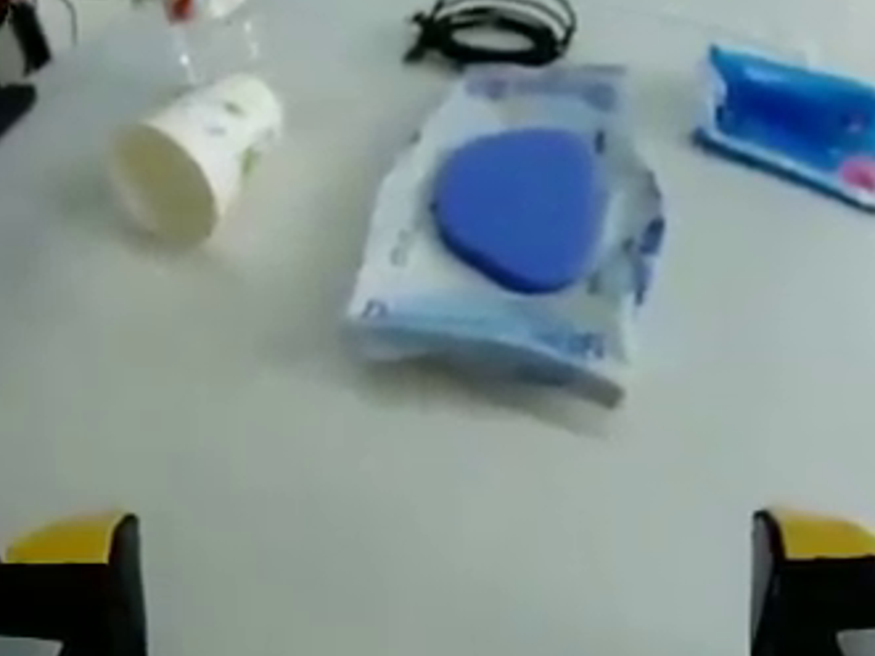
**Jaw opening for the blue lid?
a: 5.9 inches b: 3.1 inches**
b

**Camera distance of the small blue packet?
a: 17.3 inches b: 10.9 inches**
b

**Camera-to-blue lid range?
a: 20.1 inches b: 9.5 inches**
b

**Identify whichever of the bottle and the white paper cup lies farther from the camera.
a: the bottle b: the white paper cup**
a

